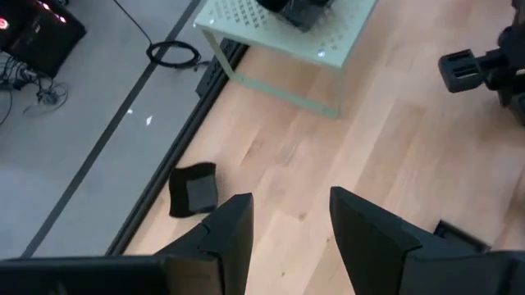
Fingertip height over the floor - 32.0 cm.
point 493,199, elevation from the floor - 0.0 cm.
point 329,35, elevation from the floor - 15.2 cm.
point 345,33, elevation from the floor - 15.2 cm.
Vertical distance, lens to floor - 42.9 cm.
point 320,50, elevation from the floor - 15.2 cm.
